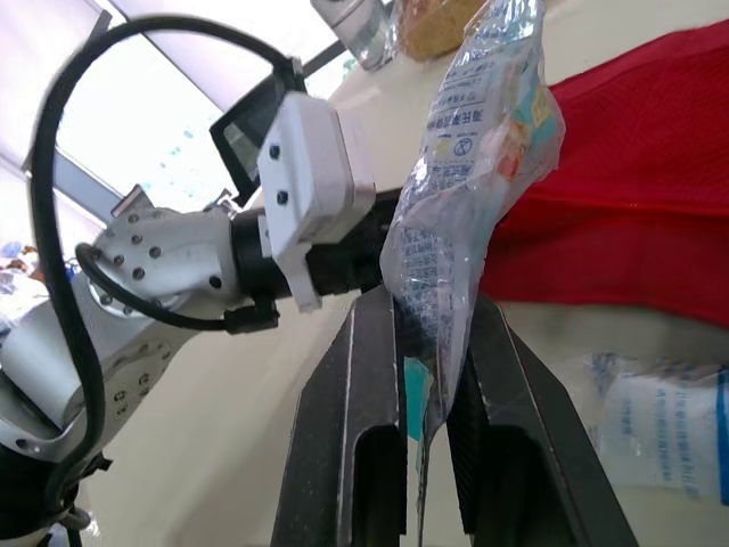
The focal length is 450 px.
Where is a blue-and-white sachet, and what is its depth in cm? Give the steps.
Pixel: (660, 426)
Edges: (654, 362), (654, 486)
Span in the image = 486 - 362 = 124 px
Real span ~ 4.3 cm
Distance from the camera = focal length * real span / span in the image = 450 * 4.3 / 124 = 15.6 cm
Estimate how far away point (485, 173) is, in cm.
7.7
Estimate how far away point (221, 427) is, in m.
0.331
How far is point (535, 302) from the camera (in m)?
0.214
